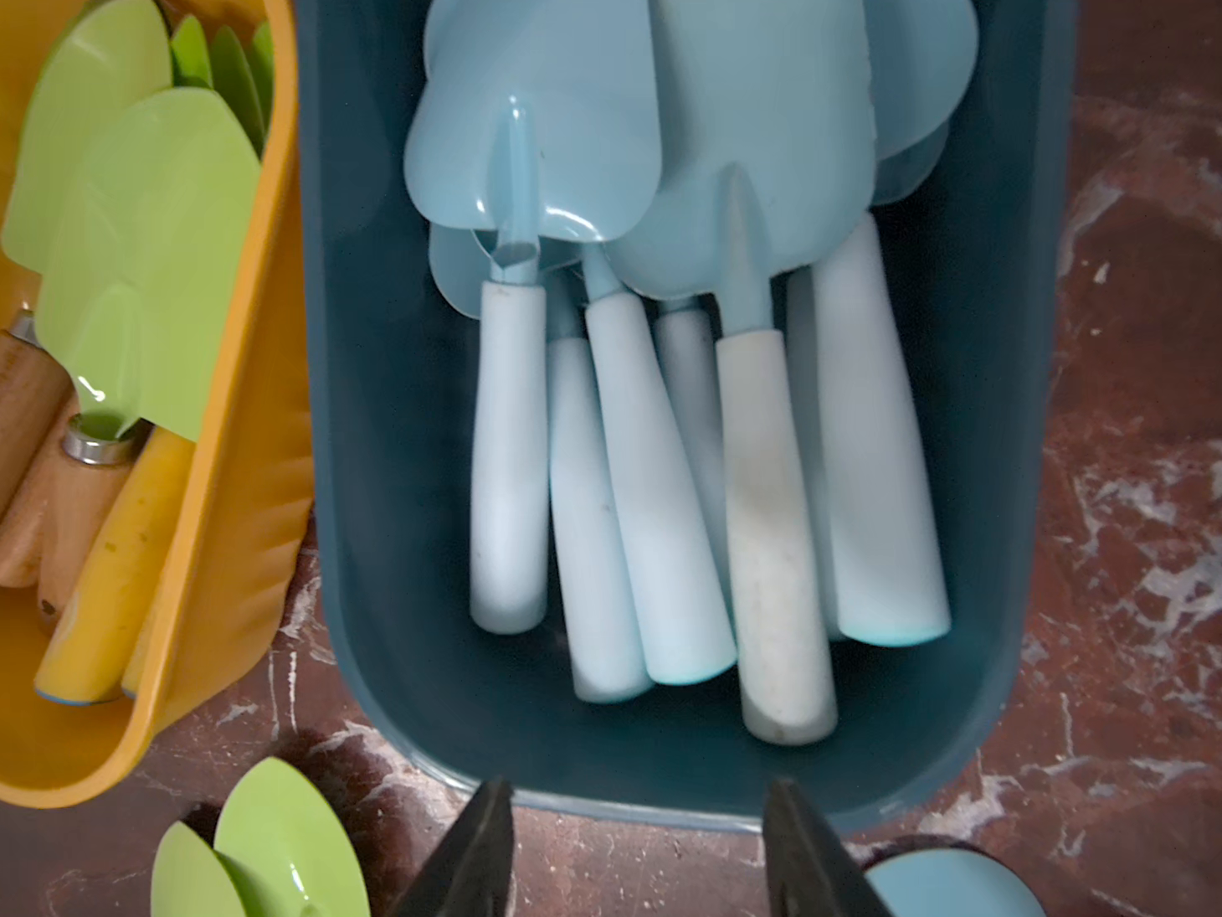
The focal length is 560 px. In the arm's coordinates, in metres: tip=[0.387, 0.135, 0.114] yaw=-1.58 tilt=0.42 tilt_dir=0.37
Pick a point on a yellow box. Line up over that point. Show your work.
Yellow box: pixel (36, 748)
Spot straight below the gripper: (677, 658)
Offset right in the picture: about -0.207 m
Offset up in the picture: about -0.038 m
Picture right, in the arm's axes = (cos(yaw), sin(yaw)) = (cos(-1.58), sin(-1.58)) = (-0.009, -1.000)
Picture up, in the arm's axes = (-sin(yaw), cos(yaw)) = (1.000, -0.009)
Move = offset right * picture right + offset up * picture up = -0.207 * (-0.009, -1.000) + (-0.038) * (1.000, -0.009) = (-0.036, 0.207) m
Target = tip + move = (0.387, 0.135) + (-0.036, 0.207) = (0.351, 0.342) m
Distance to move = sqrt((-0.036)^2 + 0.207^2) = 0.210 m
Lined up before moving (within 0.02 m)? 0.210 >= 0.02, so no
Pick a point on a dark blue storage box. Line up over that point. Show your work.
Dark blue storage box: pixel (465, 696)
Spot straight below the gripper: (677, 658)
Offset right in the picture: about -0.061 m
Offset up in the picture: about -0.014 m
Picture right, in the arm's axes = (cos(yaw), sin(yaw)) = (cos(-1.58), sin(-1.58)) = (-0.009, -1.000)
Picture up, in the arm's axes = (-sin(yaw), cos(yaw)) = (1.000, -0.009)
Move = offset right * picture right + offset up * picture up = -0.061 * (-0.009, -1.000) + (-0.014) * (1.000, -0.009) = (-0.013, 0.061) m
Target = tip + move = (0.387, 0.135) + (-0.013, 0.061) = (0.374, 0.196) m
Distance to move = sqrt((-0.013)^2 + 0.061^2) = 0.062 m
Lined up before moving (within 0.02 m)? 0.062 >= 0.02, so no
